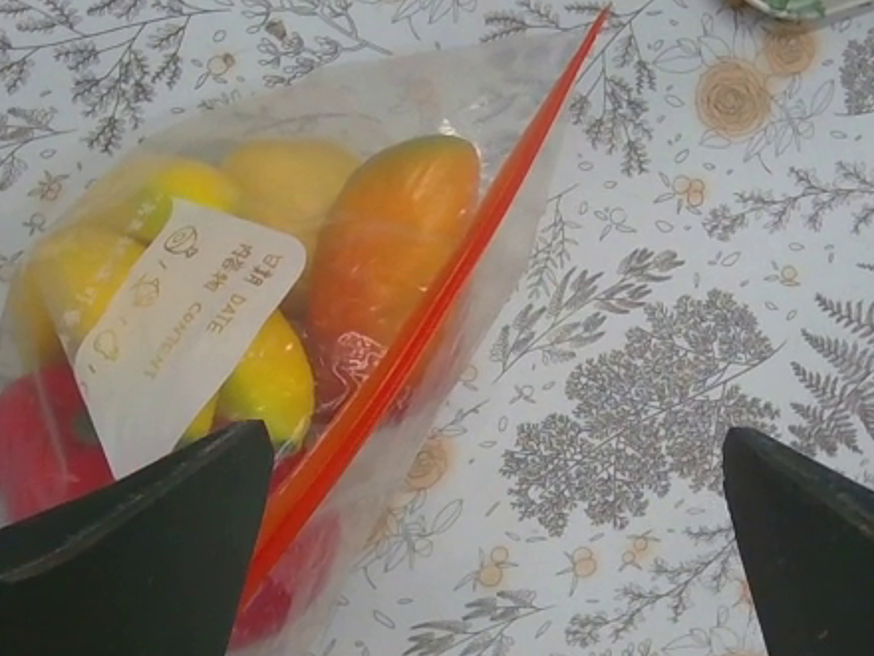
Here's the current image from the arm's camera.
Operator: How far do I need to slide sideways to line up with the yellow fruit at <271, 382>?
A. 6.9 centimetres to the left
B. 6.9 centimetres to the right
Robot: A
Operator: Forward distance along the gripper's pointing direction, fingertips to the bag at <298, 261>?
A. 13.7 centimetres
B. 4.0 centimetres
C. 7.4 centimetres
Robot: C
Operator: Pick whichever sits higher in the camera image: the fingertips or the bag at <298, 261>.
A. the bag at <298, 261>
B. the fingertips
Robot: A
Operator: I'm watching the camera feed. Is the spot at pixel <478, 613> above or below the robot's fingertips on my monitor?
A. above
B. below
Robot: B
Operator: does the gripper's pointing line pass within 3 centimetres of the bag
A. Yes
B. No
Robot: B
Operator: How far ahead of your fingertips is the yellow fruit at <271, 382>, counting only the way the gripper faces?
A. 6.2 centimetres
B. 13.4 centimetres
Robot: A
